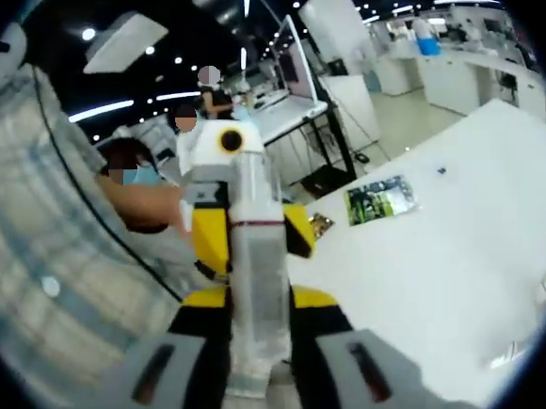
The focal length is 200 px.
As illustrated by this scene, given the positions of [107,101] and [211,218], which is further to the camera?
[107,101]

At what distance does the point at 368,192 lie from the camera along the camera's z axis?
1.317 ft

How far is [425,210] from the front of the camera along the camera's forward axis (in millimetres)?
290

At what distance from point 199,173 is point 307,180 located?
165.6 cm

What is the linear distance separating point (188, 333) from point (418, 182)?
46.2 cm

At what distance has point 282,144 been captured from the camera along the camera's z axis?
5.681ft

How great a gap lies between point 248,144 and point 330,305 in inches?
6.04

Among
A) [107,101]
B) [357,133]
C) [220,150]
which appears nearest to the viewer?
[220,150]

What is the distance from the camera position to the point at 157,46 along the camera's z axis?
82.84 inches

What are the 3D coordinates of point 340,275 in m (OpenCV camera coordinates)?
(0.112, 0.118, 0.297)

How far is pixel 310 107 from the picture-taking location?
1.430ft

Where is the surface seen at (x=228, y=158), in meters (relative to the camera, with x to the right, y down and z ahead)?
(-0.042, -0.043, 0.179)

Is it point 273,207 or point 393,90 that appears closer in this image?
point 273,207

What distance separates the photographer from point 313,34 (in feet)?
10.657

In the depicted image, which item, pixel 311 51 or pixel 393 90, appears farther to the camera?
pixel 311 51

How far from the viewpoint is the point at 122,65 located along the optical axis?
61.54 inches

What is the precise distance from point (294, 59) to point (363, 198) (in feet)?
1.272

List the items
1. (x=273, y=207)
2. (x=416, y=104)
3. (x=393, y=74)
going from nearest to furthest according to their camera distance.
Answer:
(x=273, y=207) < (x=416, y=104) < (x=393, y=74)

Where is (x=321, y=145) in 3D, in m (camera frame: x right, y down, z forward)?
(0.408, -0.491, 1.558)

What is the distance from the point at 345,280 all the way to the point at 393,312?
9.8 centimetres

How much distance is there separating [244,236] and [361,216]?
0.330 meters

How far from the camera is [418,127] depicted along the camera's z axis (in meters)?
1.660

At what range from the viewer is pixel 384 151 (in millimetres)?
1672
